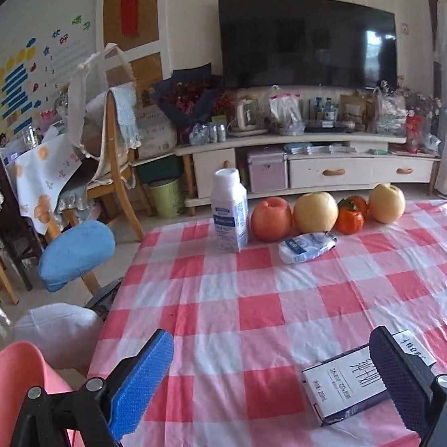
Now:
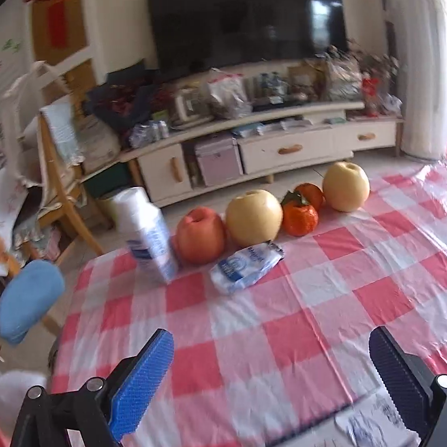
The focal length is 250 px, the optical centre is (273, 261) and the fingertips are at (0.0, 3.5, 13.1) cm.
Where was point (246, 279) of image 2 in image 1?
[308, 253]
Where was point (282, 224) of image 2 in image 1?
[336, 222]
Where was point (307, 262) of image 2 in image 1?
[353, 252]
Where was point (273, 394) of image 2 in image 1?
[324, 333]
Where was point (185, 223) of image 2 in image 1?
[263, 206]
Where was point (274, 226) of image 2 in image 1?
[331, 221]
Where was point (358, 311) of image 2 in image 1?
[389, 288]
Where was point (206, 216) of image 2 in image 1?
[280, 204]
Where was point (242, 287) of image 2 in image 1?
[304, 259]
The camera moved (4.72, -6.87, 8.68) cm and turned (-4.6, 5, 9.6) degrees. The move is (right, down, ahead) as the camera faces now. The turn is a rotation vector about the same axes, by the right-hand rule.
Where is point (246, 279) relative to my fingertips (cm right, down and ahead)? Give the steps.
Same point in image 1: (308, 253)
Lens distortion: small
Corrected for the turn = (308, 253) rotated by (4.6, -5, -9.6) degrees = (283, 229)
Disparity in y = 229 − 279 = -50 px
Pixels from centre = 229 − 261 = -32 px
Depth = (focal length × move down − pixels from centre × move ahead) / disparity = (250 × (-6.87) − (-32) × 8.68) / (-50) = (-1717.5 − (-277.76)) / (-50) = -1439.74 / (-50) = 28.8 cm
Right of the camera = (x − centre x) × depth / focal length = (246 − 273) × 28.8 / 250 = -3.1 cm
Down from the camera = (y − centre y) × depth / focal length = (279 − 261) × 28.8 / 250 = 2.1 cm
Offset = (right, down, depth) − fingertips = (-3.1, 2.1, 28.8) − (0.0, 3.5, 13.1) = (-3.1, -1.4, 15.7) cm
If I closed now, would that point be between the fingertips? no
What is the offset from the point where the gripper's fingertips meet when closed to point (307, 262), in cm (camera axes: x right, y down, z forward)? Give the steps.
Same point in image 1: (353, 252)
Lens distortion: small
Corrected for the turn = (353, 252) rotated by (4.6, -5, -9.6) degrees = (326, 221)
Disparity in y = 221 − 262 = -41 px
Pixels from centre = 221 − 261 = -40 px
Depth = (focal length × move down − pixels from centre × move ahead) / disparity = (250 × (-6.87) − (-40) × 8.68) / (-41) = (-1717.5 − (-347.2)) / (-41) = -1370.3 / (-41) = 33.4 cm
Right of the camera = (x − centre x) × depth / focal length = (307 − 273) × 33.4 / 250 = 4.5 cm
Down from the camera = (y − centre y) × depth / focal length = (262 − 261) × 33.4 / 250 = 0.1 cm
Offset = (right, down, depth) − fingertips = (4.5, 0.1, 33.4) − (0.0, 3.5, 13.1) = (4.5, -3.4, 20.3) cm
If I closed now, would that point be between the fingertips? no
